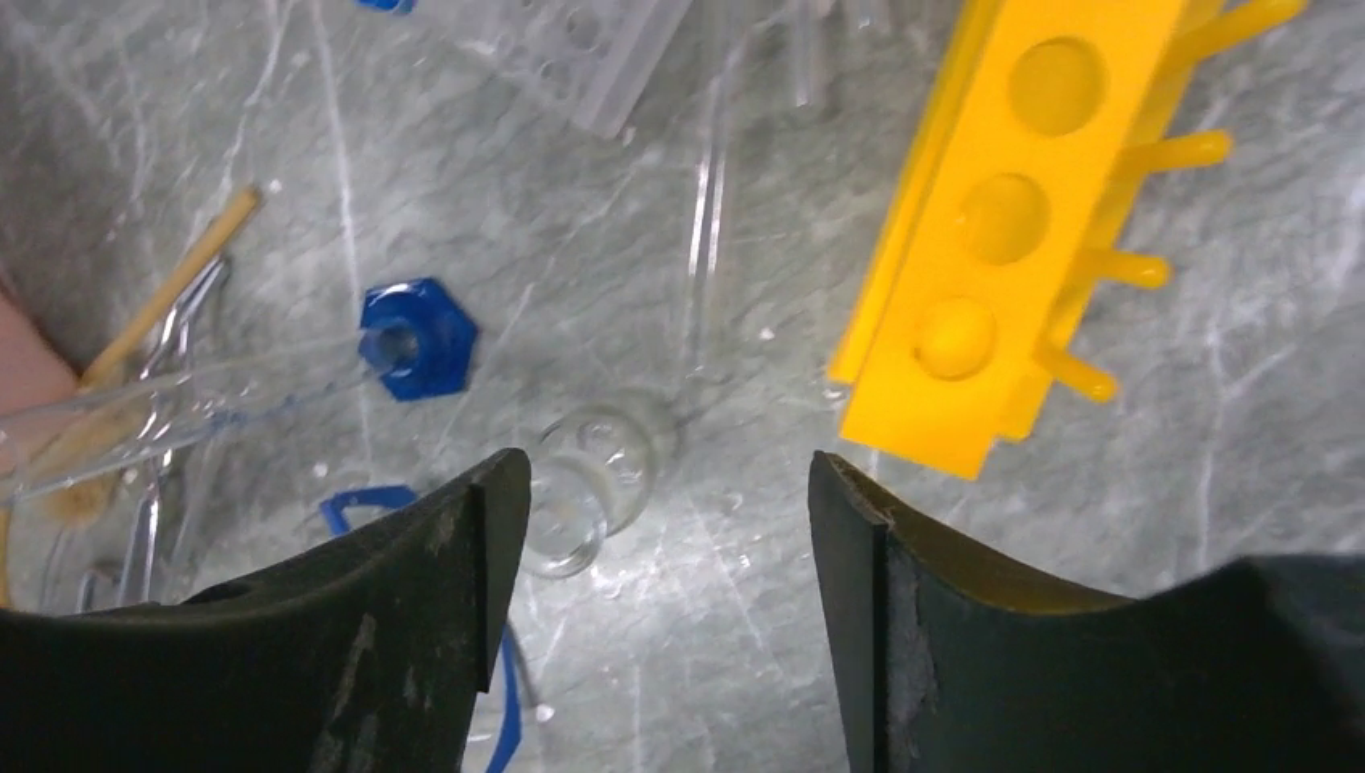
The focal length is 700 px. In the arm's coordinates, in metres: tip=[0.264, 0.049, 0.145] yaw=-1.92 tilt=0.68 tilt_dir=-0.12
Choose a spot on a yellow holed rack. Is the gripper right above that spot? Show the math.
Yellow holed rack: pixel (1040, 145)
Where the gripper would land: (745, 359)
Offset right in the picture ~ 0.082 m
Offset up in the picture ~ 0.070 m
Picture right, in the arm's axes = (cos(yaw), sin(yaw)) = (cos(-1.92), sin(-1.92)) = (-0.342, -0.940)
Picture up, in the arm's axes = (-sin(yaw), cos(yaw)) = (0.940, -0.342)
Move = offset right * picture right + offset up * picture up = 0.082 * (-0.342, -0.940) + 0.070 * (0.940, -0.342) = (0.038, -0.101) m
New position = tip + move = (0.264, 0.049) + (0.038, -0.101) = (0.302, -0.052) m
Distance to move = sqrt(0.038**2 + (-0.101)**2) = 0.108 m
Lined up (within 0.02 m)? 0.108 >= 0.02, so no
